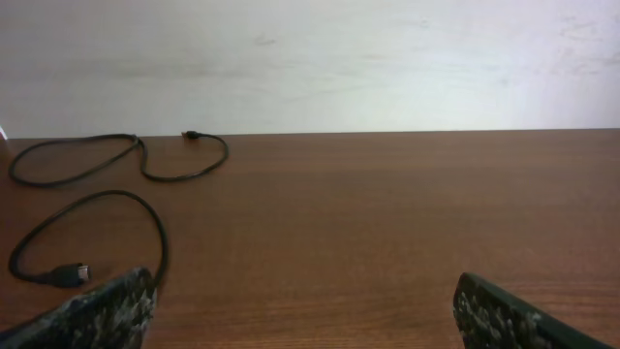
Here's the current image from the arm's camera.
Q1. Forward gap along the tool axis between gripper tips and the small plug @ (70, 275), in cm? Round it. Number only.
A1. 15

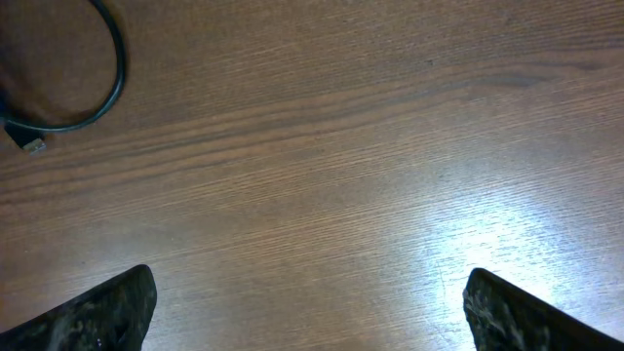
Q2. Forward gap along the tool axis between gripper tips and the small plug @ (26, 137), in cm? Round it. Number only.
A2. 16

